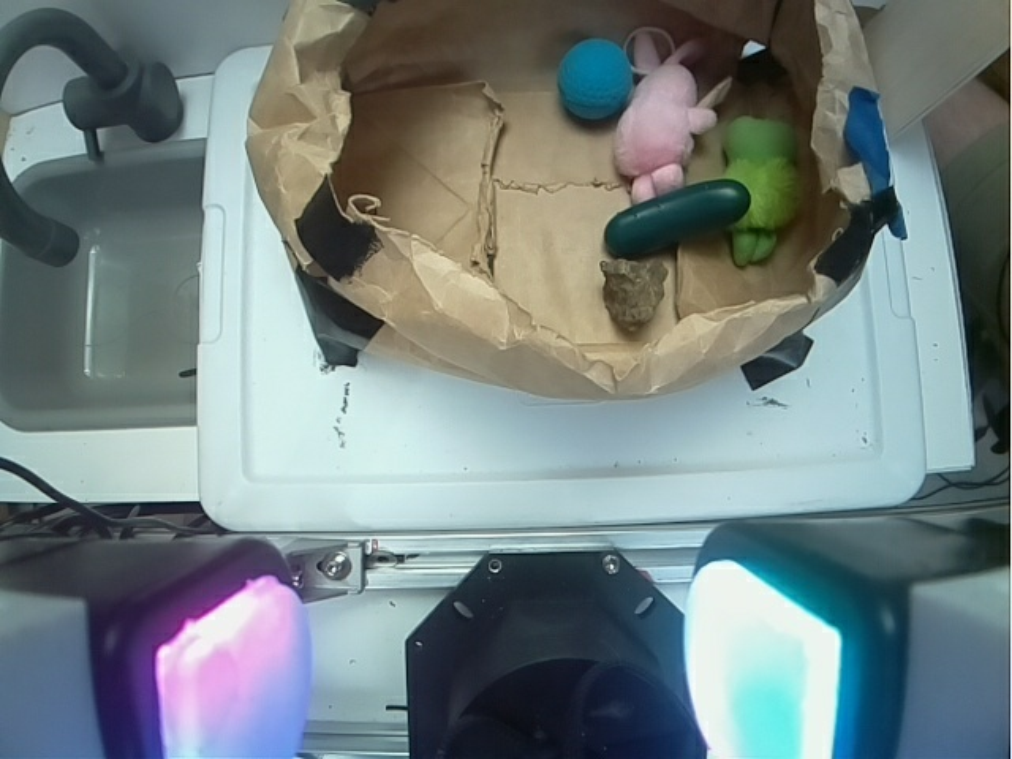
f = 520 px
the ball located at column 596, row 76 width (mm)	40
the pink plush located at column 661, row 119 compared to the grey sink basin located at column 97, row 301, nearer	pink plush
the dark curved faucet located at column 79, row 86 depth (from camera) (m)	0.283
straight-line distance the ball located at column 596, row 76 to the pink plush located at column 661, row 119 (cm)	4.1
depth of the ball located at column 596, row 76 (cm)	26.5
